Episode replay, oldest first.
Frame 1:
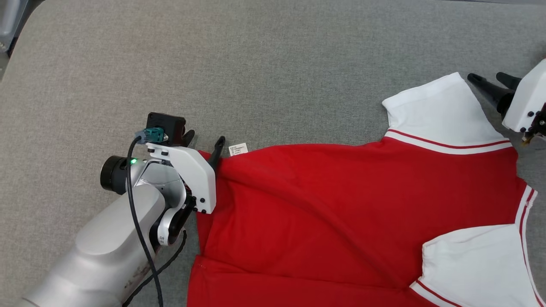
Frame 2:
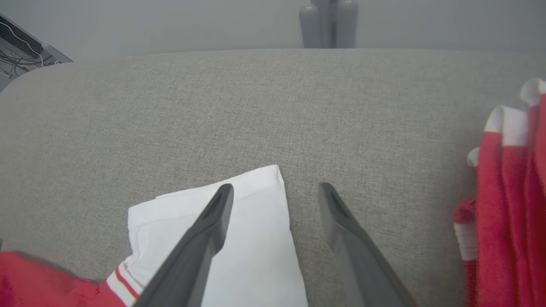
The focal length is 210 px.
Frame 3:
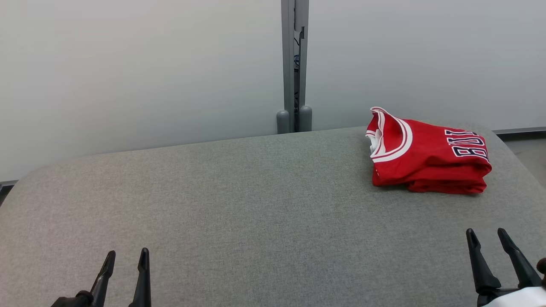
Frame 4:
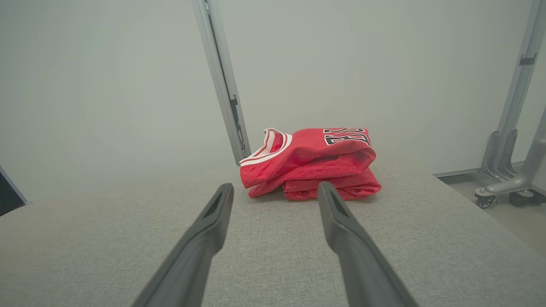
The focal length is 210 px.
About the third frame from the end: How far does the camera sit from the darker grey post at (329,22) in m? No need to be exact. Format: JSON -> {"estimate_m": 0.44}
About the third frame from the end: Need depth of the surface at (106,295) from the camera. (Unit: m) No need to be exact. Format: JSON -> {"estimate_m": 0.14}
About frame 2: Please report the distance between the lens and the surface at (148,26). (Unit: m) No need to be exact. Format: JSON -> {"estimate_m": 0.56}
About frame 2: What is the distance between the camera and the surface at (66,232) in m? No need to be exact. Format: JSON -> {"estimate_m": 0.19}
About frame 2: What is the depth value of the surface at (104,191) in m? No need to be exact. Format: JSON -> {"estimate_m": 0.19}
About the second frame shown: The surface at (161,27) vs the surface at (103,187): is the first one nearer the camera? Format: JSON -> {"estimate": false}
